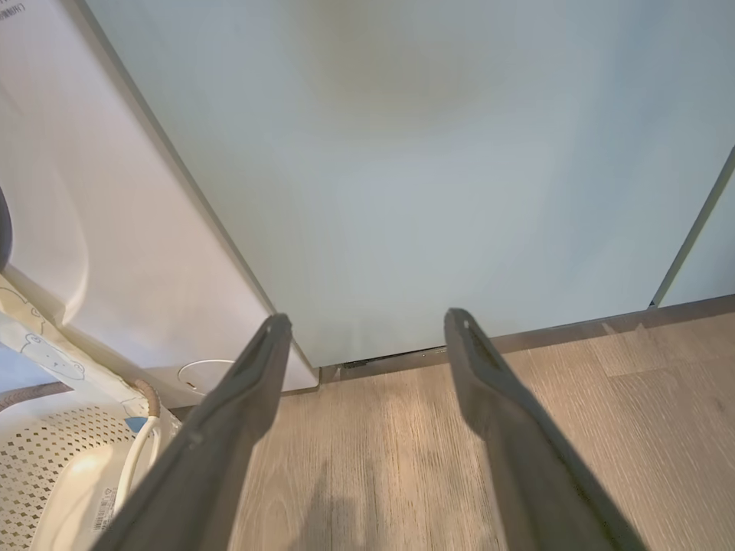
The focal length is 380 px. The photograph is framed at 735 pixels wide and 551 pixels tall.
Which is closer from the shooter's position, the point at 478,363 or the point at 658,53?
the point at 478,363

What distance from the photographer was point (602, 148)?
0.910 feet

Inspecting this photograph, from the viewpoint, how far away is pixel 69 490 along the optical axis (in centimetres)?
52.7

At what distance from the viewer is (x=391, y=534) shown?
0.42 metres

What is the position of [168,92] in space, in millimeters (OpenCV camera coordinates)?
(-120, -110, 221)

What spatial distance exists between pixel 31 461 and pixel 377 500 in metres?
0.49

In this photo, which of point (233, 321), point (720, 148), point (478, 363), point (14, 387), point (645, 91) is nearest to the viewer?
point (478, 363)

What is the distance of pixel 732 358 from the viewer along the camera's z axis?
0.47 meters

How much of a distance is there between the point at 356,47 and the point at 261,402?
20.8 cm

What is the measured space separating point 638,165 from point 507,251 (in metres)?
0.12

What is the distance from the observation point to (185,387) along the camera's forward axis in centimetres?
49.7

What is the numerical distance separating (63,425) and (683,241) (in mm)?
804

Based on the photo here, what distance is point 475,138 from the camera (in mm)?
263

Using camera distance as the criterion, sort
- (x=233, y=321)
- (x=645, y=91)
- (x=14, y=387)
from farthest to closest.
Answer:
(x=14, y=387)
(x=233, y=321)
(x=645, y=91)

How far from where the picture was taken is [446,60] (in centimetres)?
22.2

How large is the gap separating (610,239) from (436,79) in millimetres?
241

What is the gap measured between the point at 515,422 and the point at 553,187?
0.912 ft

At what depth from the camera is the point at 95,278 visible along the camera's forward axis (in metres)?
0.33

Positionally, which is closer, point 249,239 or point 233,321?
point 249,239

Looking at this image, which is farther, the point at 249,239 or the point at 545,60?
the point at 249,239

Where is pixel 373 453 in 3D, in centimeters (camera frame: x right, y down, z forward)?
(0.8, 23.1, 47.8)

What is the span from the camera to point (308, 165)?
0.27 metres

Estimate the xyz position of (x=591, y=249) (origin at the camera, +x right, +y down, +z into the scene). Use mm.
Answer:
(219, -25, 359)
